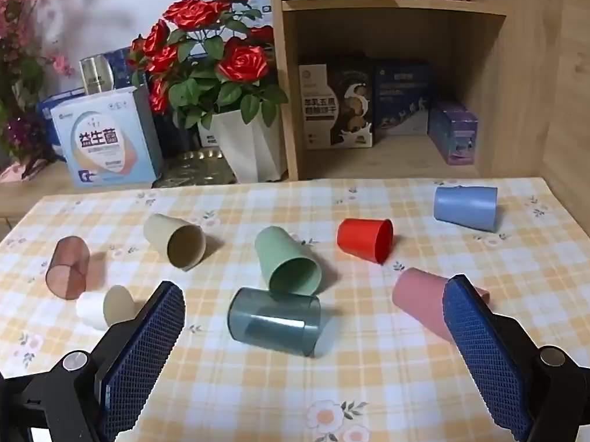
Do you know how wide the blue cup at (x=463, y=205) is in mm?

64

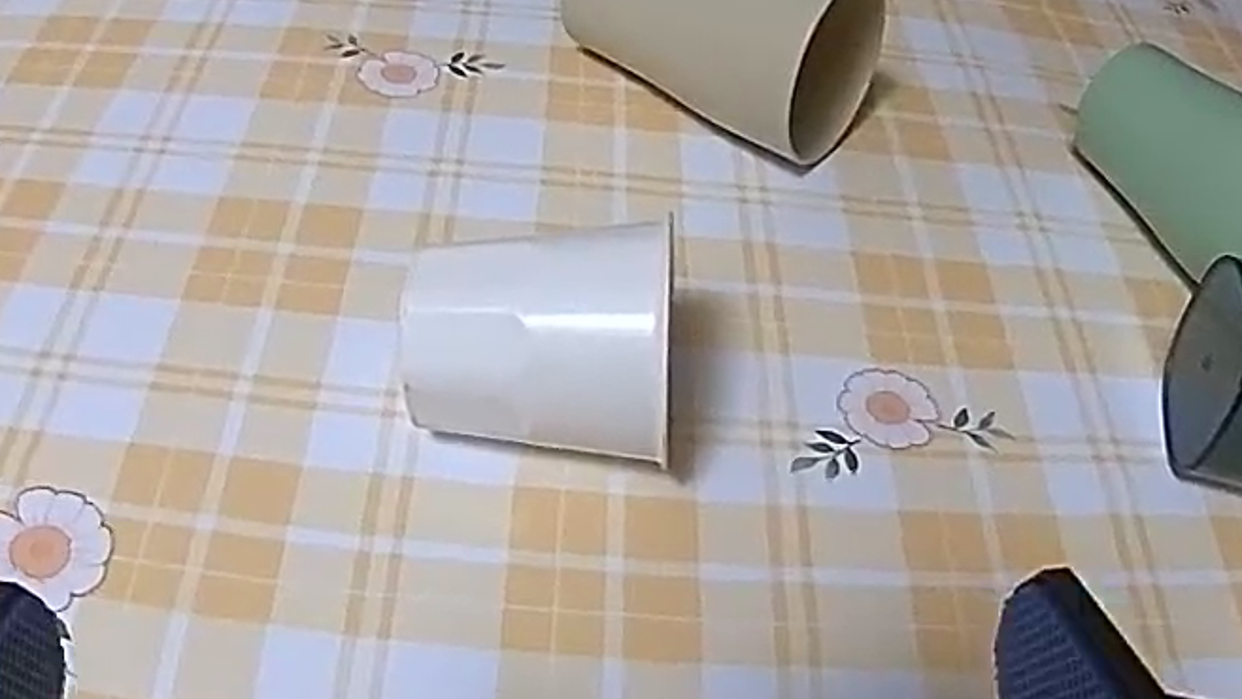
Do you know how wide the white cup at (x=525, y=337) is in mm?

66

